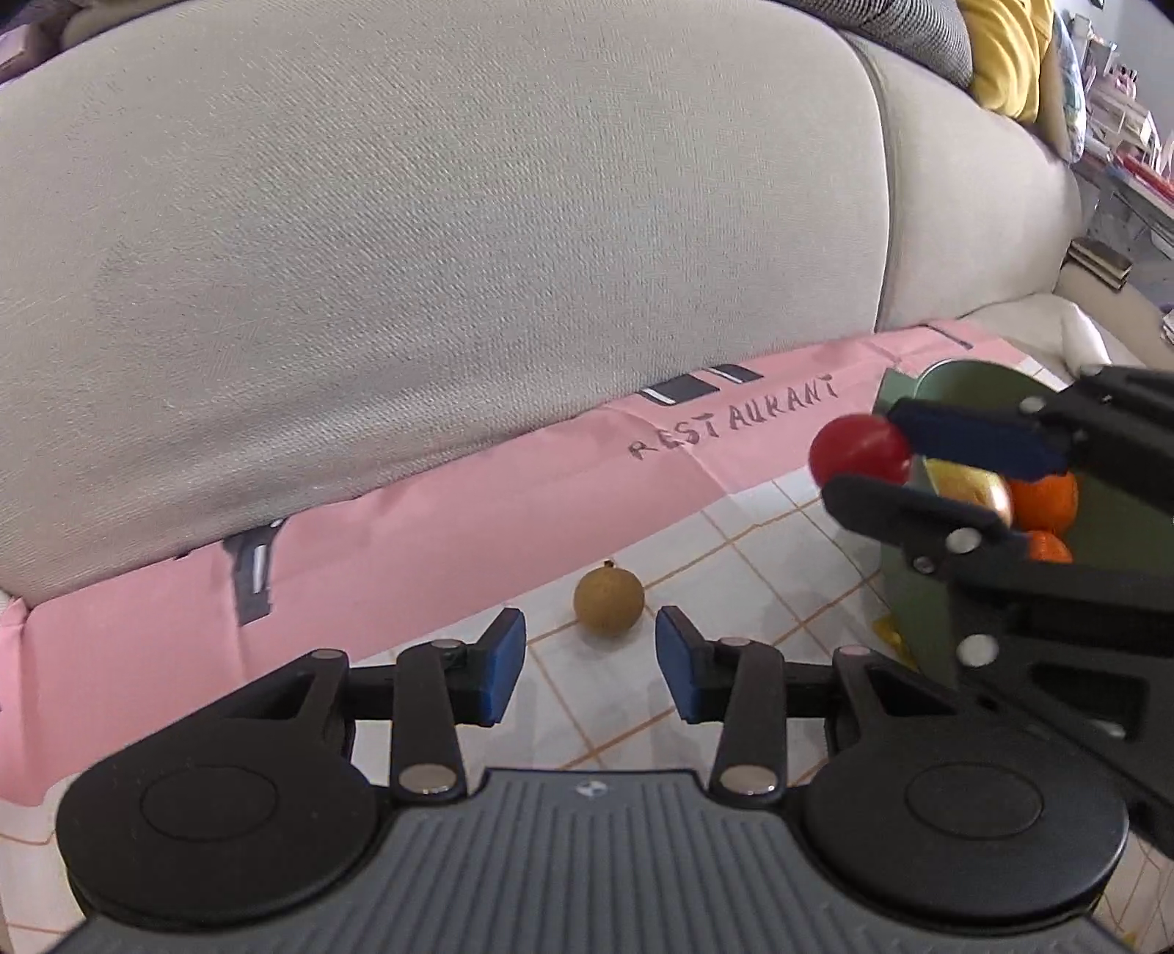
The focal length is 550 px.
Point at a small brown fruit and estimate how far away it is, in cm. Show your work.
Location: (609, 597)
Edges: (578, 582), (639, 618)
Apparent size = √((639 - 578)² + (618 - 582)²) = 71 px
Physical size ≈ 2.5 cm
Distance = focal length · physical size / apparent size = 550 · 2.5 / 71 = 19.4 cm
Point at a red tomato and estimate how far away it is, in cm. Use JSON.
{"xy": [866, 445], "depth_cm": 13.6}
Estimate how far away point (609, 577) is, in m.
0.19
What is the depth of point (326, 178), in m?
0.20
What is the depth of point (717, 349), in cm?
36.0
